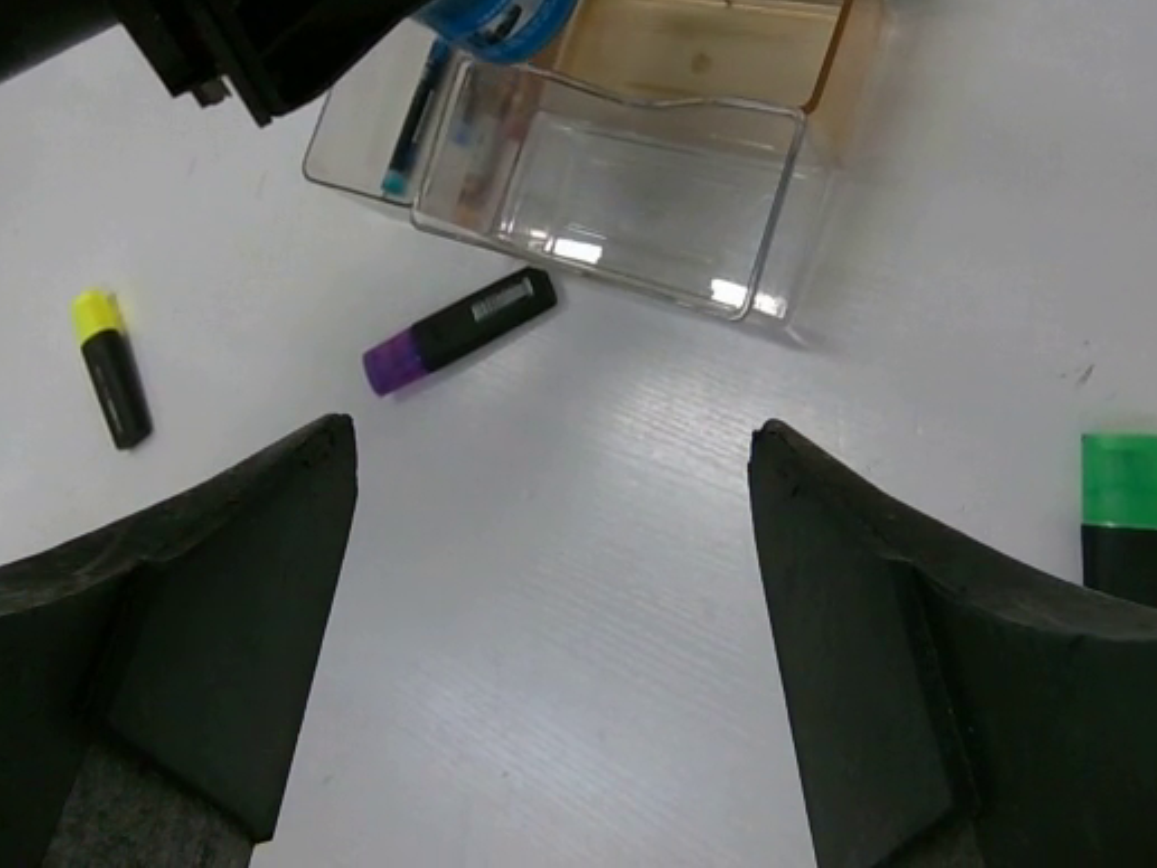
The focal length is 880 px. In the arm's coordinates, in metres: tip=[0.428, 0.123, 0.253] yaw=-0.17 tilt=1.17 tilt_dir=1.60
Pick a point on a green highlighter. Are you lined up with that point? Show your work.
Green highlighter: pixel (1129, 515)
Spot straight below the gripper: (816, 504)
Offset right in the image ≈ 0.107 m
Offset up in the image ≈ -0.007 m
Image right, in the arm's axes = (cos(yaw), sin(yaw)) = (cos(-0.17), sin(-0.17)) = (0.986, -0.169)
Image up, in the arm's axes = (-sin(yaw), cos(yaw)) = (0.169, 0.986)
Move = offset right × image right + offset up × image up = 0.107 × (0.986, -0.169) + (-0.007) × (0.169, 0.986) = (0.104, -0.025) m
New position = tip + move = (0.428, 0.123) + (0.104, -0.025) = (0.532, 0.098) m
Length of the move = √(0.104² + (-0.025)²) = 0.107 m
Lined up (within 0.02 m)? 0.107 ≥ 0.02, so no
